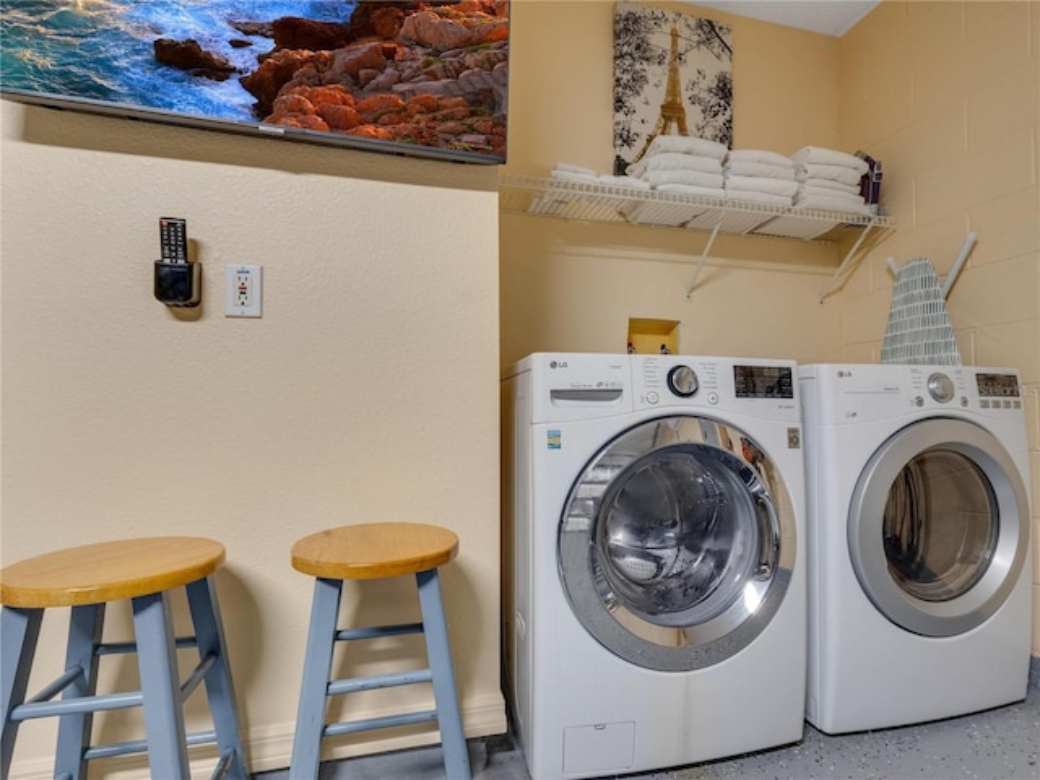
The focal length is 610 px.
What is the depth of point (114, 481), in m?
1.416
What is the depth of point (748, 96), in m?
2.477
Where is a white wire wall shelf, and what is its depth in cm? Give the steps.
Position in the image: (688, 213)
Opposite edges: (499, 190), (892, 229)
Apparent span = √((892 - 499)² + (229 - 190)²) = 395 px
Physical span ≈ 141.8 cm
Depth = focal length × physical span / apparent span = 610 × 141.8 / 395 = 219.0 cm
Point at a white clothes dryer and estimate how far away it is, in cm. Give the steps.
Position in the image: (914, 543)
Opposite edges: (914, 722), (917, 368)
Apparent span = √((917 - 914)² + (722 - 368)²) = 354 px
Physical span ≈ 94.0 cm
Depth = focal length × physical span / apparent span = 610 × 94.0 / 354 = 162.0 cm
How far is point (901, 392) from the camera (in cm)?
162.8
